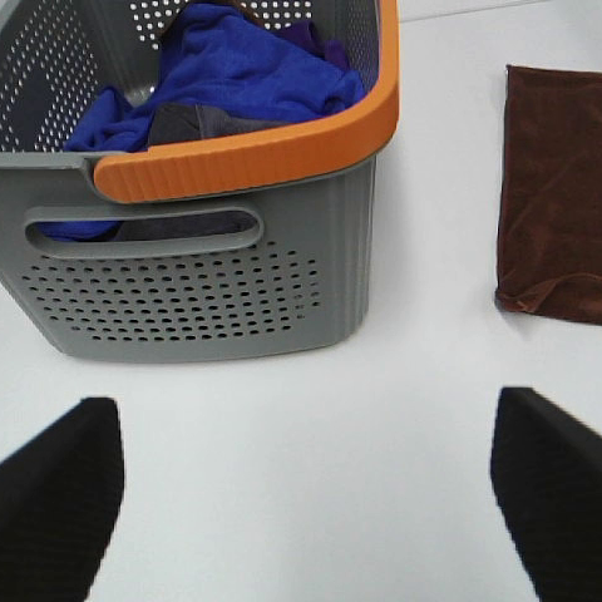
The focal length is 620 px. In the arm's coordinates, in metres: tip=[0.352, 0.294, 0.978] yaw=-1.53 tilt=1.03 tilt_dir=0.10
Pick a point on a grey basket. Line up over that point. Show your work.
Grey basket: at (205, 238)
Where the gripper would land: below the image
Gap right in the image: about -0.060 m
Gap up in the image: about 0.166 m
Image right, in the arm's axes = (cos(yaw), sin(yaw)) = (cos(-1.53), sin(-1.53)) = (0.041, -0.999)
Image up, in the arm's axes = (-sin(yaw), cos(yaw)) = (0.999, 0.041)
Move = gap right * image right + gap up * image up = -0.060 * (0.041, -0.999) + 0.166 * (0.999, 0.041) = (0.163, 0.067) m
Goal = tip + move = (0.352, 0.294) + (0.163, 0.067) = (0.515, 0.361) m
Length of the move = sqrt(0.163^2 + 0.067^2) = 0.176 m
Lined up already (within 0.02 m)? 0.176 >= 0.02, so no
